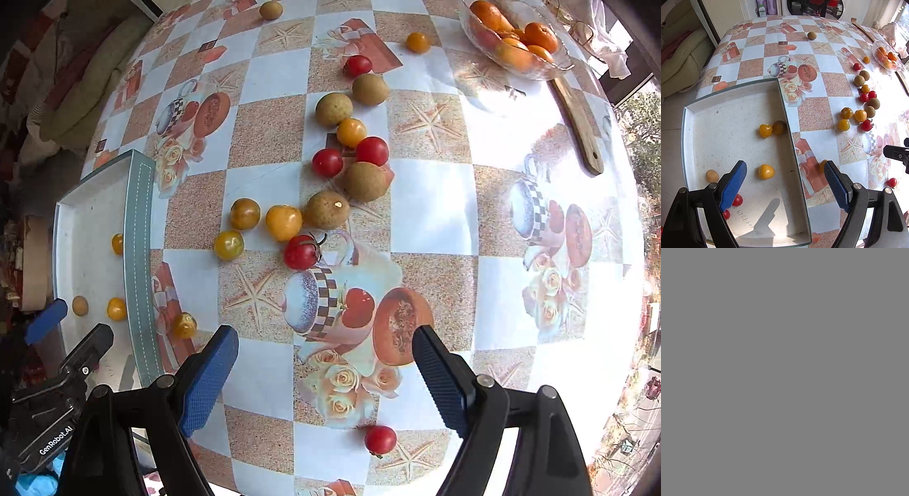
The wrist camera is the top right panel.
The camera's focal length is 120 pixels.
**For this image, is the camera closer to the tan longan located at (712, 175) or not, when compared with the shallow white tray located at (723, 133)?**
yes

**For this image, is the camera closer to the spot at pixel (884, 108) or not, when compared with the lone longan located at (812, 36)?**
yes

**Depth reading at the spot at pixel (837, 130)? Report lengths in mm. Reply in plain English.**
The estimated depth of the spot at pixel (837, 130) from the camera is 199 mm.

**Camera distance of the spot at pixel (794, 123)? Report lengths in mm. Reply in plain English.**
The spot at pixel (794, 123) appears at a camera distance of 205 mm.

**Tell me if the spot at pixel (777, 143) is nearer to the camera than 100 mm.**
no

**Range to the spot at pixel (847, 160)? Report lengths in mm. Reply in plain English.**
From the viewpoint of this photo, the spot at pixel (847, 160) is 181 mm away.

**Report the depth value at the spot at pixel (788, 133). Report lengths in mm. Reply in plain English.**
Seen from the camera, the spot at pixel (788, 133) lies at a depth of 196 mm.

